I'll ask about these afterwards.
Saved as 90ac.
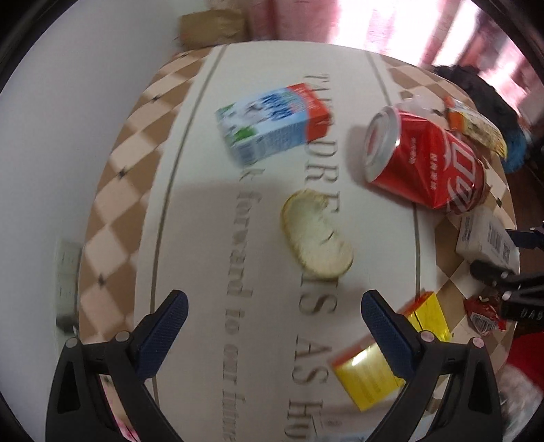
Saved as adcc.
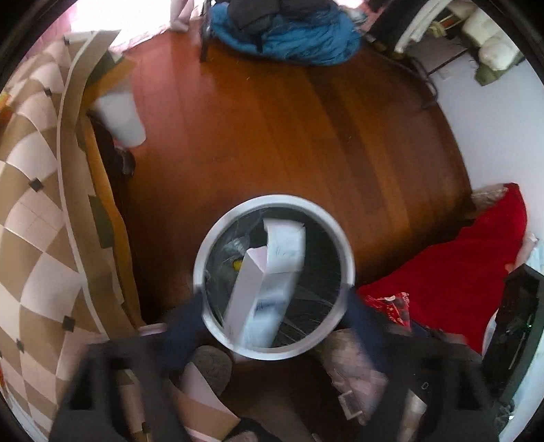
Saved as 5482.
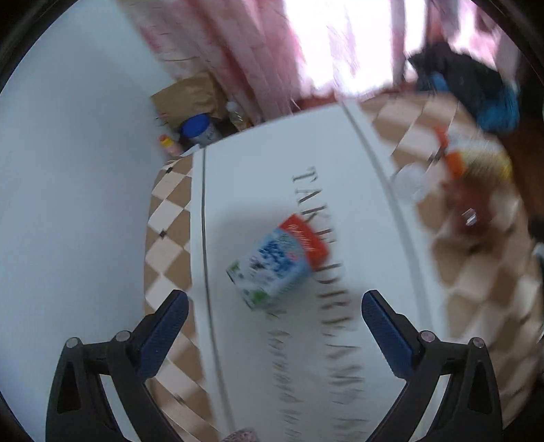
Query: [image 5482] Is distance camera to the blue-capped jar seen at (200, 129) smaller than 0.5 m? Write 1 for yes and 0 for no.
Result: 0
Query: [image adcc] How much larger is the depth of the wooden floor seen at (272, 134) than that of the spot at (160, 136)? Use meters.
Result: 0.102 m
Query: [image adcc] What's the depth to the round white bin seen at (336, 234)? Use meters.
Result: 0.326 m
